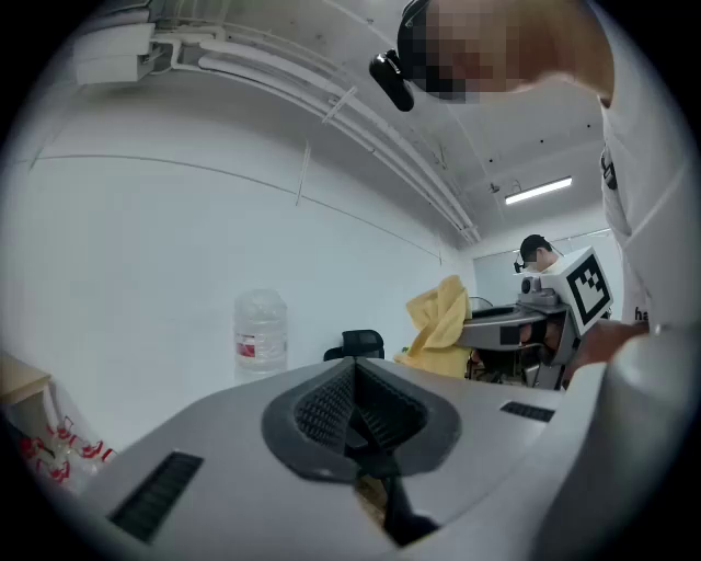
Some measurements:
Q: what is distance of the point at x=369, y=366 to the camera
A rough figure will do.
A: 93 mm
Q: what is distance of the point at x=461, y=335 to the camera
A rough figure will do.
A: 155 mm
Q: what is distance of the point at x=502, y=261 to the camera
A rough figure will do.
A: 2675 mm
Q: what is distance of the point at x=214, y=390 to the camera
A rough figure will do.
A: 617 mm
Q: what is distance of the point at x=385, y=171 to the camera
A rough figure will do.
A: 1885 mm
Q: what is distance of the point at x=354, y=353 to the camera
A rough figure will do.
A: 1010 mm
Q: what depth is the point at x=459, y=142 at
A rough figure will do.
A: 1719 mm
